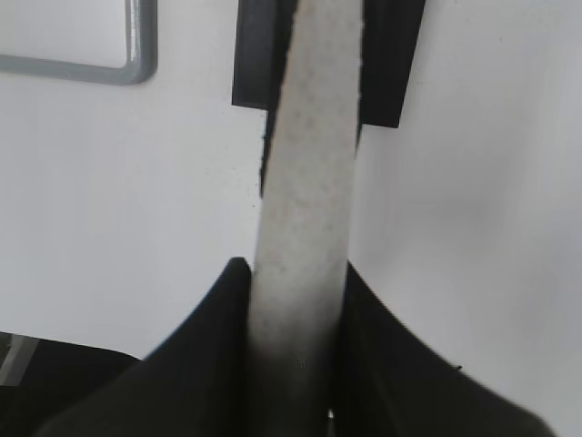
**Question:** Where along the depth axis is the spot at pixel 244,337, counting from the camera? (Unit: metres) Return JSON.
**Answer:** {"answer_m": 0.091}

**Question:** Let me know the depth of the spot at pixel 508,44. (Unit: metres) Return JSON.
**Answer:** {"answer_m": 0.190}

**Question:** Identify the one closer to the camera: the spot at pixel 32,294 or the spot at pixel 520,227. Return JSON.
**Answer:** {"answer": "spot at pixel 520,227"}

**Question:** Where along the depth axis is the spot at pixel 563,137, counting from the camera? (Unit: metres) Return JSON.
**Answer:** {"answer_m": 0.203}

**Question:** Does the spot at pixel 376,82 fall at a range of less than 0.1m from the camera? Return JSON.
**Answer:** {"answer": false}

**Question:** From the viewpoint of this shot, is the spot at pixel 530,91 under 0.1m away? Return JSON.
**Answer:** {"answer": false}

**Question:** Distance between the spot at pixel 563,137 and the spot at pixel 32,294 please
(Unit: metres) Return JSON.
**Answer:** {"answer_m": 0.291}

